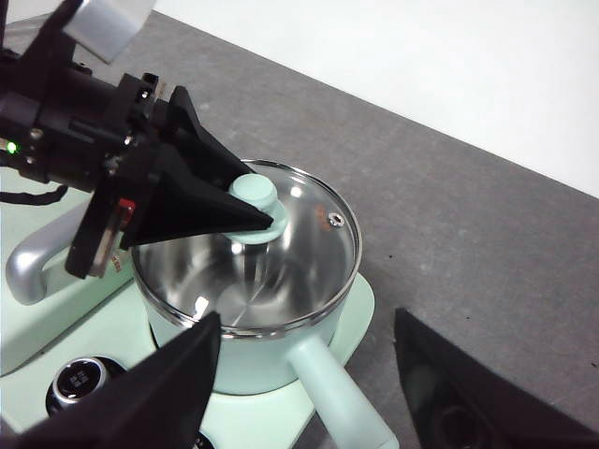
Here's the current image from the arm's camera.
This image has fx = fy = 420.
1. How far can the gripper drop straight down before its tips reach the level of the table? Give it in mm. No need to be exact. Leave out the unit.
260
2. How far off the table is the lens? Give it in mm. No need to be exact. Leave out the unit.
369
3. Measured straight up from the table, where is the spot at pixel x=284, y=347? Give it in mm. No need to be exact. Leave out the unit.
123
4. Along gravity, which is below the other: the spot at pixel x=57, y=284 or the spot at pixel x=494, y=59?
spot at pixel x=57, y=284
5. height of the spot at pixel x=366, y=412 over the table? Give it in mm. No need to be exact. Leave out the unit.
123
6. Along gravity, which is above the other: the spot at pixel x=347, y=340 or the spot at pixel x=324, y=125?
spot at pixel x=347, y=340
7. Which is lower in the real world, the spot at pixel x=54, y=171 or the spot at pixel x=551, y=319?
spot at pixel x=551, y=319
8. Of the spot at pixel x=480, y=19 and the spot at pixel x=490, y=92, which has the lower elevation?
spot at pixel x=490, y=92
